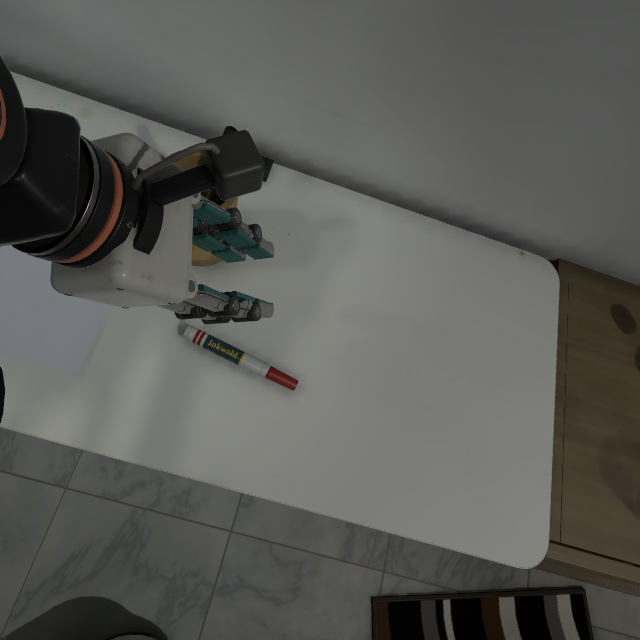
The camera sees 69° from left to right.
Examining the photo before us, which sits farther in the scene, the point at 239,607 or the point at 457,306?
the point at 239,607

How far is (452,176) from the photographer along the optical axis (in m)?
0.601

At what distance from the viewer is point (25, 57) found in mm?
595

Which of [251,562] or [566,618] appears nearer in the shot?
[251,562]

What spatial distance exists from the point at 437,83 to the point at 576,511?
52.5cm

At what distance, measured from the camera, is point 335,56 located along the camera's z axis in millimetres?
488

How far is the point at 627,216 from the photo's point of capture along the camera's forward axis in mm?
590

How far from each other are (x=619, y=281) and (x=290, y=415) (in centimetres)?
55.2

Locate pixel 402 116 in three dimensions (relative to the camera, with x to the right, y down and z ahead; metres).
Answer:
(0.096, -0.237, 0.536)

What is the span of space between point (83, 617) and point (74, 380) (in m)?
0.823

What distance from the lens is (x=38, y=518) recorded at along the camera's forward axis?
105.2 centimetres

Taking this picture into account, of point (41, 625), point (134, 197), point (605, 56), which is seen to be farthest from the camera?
point (41, 625)

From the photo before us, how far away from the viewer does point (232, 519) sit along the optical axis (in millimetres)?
1134

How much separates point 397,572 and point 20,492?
0.927 metres

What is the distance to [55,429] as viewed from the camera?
468 millimetres

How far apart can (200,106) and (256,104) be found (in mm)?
81

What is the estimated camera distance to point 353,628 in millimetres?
1106

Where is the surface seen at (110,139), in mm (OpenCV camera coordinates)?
(-111, -96, 245)

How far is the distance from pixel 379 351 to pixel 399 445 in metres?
0.115

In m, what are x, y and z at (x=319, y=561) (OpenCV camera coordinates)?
(-0.001, 0.599, 1.142)

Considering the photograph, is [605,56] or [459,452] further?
[459,452]

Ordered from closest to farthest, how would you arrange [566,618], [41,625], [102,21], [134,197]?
[134,197] < [102,21] < [41,625] < [566,618]

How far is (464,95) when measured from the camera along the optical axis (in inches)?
19.40
